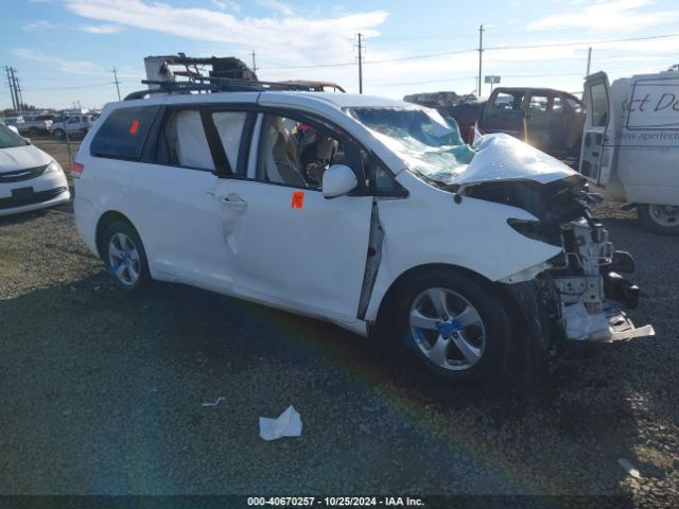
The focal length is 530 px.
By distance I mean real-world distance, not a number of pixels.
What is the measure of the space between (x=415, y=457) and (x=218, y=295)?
2840 millimetres

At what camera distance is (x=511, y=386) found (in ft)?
10.6

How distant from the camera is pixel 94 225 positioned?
5.11 meters

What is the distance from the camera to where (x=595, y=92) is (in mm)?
7754

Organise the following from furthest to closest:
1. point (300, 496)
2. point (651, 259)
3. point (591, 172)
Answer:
1. point (591, 172)
2. point (651, 259)
3. point (300, 496)

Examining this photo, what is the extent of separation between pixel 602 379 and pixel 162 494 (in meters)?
2.72

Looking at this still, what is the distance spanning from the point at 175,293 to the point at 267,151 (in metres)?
1.95

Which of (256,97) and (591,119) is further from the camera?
(591,119)

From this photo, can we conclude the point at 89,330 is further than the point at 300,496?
Yes

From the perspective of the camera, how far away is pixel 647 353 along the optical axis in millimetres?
3746

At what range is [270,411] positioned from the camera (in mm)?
3152

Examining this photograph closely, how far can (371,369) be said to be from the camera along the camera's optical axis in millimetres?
3594

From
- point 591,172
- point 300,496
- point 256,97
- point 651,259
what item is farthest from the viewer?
point 591,172

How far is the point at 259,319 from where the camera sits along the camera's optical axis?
4.40 metres

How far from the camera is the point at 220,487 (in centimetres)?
256

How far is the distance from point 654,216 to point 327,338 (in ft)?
18.7

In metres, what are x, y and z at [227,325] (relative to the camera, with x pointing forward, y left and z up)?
(4.34, 0.92, -0.58)

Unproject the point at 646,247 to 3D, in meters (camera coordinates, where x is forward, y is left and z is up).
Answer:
(6.61, -3.86, 0.09)

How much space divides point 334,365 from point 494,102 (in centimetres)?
1075

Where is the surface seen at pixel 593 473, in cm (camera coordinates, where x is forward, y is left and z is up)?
(259, -125, -108)

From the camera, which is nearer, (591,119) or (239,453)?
(239,453)

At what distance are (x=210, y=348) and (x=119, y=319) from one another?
1.10 metres

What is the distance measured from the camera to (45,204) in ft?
27.9
